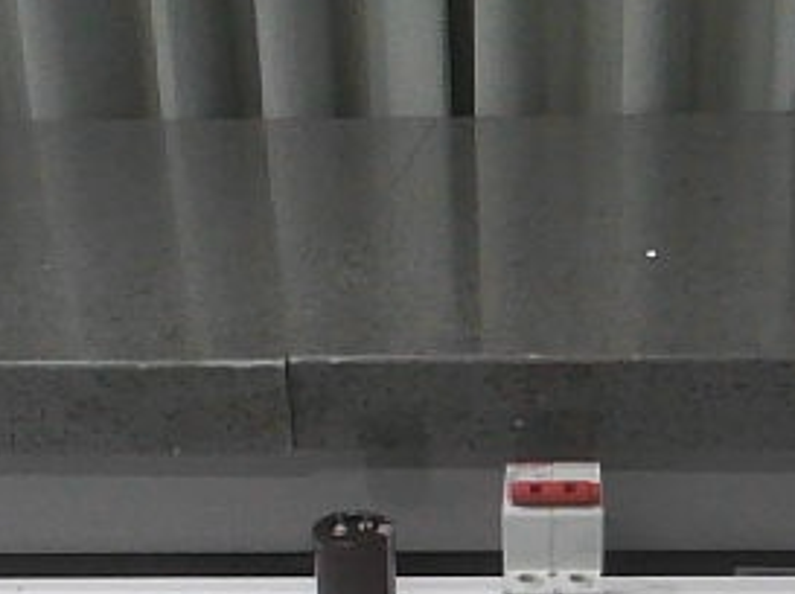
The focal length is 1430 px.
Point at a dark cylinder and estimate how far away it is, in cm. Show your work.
Pixel: (350, 540)
Opposite edges: (318, 589), (394, 589)
Apparent size = 394 - 318 = 76 px
True size ≈ 2.7 cm
Distance = focal length × true size / apparent size = 1430 × 2.7 / 76 = 50.8 cm
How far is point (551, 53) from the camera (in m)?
1.157
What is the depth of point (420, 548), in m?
0.608
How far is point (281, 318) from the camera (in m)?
0.620
